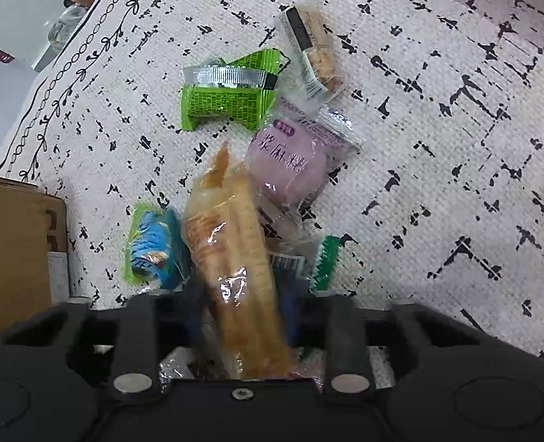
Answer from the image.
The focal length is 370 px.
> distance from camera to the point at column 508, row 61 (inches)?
Around 5.4 in
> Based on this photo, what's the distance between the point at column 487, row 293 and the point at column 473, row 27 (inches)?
Around 4.9 in
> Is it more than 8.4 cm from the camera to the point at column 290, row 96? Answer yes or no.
Yes
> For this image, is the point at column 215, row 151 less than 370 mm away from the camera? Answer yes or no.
Yes
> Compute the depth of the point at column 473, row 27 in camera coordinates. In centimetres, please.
Around 14.4 cm
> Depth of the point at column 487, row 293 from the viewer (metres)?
Around 0.138 m
